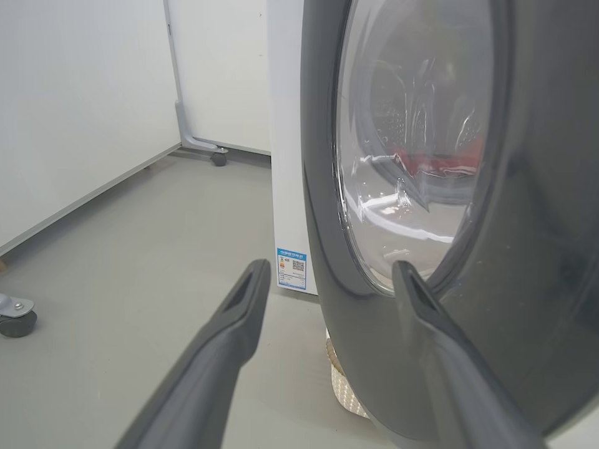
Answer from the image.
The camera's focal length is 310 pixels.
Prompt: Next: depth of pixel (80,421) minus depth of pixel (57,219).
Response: roughly -35.2 cm

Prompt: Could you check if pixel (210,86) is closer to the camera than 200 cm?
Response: yes

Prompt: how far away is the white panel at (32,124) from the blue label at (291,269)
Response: roughly 65.6 cm

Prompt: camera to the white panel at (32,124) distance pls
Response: roughly 71.0 cm

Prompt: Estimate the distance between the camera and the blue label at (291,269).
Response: roughly 64.0 cm

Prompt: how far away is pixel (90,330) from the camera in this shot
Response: roughly 61.0 cm

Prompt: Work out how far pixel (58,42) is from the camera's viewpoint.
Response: roughly 70.9 cm

